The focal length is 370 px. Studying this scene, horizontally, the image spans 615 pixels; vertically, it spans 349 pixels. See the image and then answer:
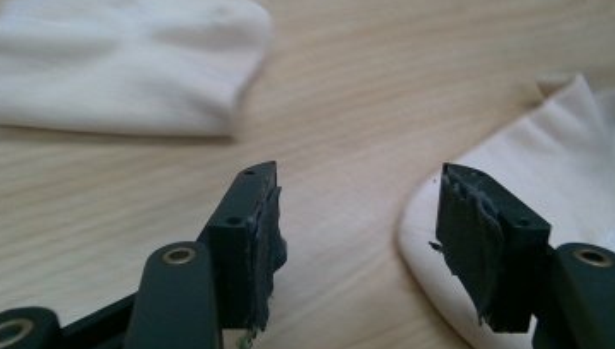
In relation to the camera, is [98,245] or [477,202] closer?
[477,202]

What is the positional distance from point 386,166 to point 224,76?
0.243 ft

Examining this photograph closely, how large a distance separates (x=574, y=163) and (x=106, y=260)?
0.644 ft

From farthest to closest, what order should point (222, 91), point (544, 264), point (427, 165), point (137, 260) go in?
1. point (427, 165)
2. point (222, 91)
3. point (137, 260)
4. point (544, 264)

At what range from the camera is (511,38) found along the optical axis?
0.746 ft

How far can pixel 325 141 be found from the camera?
6.00 inches

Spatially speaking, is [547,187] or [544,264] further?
[547,187]

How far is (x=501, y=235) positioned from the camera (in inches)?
2.75

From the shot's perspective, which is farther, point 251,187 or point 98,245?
point 98,245

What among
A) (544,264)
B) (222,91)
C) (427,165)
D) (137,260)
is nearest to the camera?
(544,264)

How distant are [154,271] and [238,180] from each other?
3.1 cm

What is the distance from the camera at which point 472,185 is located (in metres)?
0.084

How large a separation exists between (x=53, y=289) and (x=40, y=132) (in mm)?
58

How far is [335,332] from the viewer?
0.111 meters

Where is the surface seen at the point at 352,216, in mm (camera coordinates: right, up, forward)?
(17, -15, 135)

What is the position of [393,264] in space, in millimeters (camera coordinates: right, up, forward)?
(30, -31, 127)

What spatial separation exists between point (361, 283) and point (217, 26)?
0.371 ft

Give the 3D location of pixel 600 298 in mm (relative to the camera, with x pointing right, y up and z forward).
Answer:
(45, -19, 54)

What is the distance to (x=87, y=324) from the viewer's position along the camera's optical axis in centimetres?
6.5

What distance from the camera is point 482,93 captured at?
0.191 meters

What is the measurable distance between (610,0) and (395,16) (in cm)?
21.4

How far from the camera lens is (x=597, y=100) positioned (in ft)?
0.648

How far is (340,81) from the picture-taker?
175 millimetres
